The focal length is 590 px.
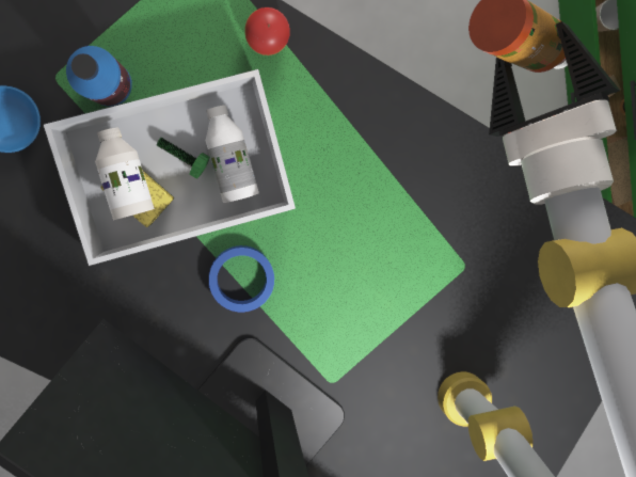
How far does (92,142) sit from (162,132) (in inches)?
4.09

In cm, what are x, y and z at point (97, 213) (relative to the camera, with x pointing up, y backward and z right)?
(3.7, -86.7, -33.2)

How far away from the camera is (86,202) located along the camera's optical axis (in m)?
0.858

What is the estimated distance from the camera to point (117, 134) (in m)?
0.791

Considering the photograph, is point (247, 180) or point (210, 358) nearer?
point (247, 180)

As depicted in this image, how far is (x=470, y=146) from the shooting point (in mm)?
945

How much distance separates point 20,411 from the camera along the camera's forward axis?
1720 millimetres

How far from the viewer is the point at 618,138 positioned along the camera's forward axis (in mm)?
1830

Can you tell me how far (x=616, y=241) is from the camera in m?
0.533

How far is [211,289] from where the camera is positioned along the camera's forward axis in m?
0.886

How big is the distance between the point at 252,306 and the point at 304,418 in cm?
20.9

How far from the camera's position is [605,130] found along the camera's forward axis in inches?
20.91

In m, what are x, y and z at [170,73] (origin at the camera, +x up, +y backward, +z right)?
(0.246, -0.862, -0.221)

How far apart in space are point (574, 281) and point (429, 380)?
0.505 m

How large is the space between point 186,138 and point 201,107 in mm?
51

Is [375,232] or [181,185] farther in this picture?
[375,232]

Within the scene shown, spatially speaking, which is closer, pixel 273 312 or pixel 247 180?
pixel 247 180
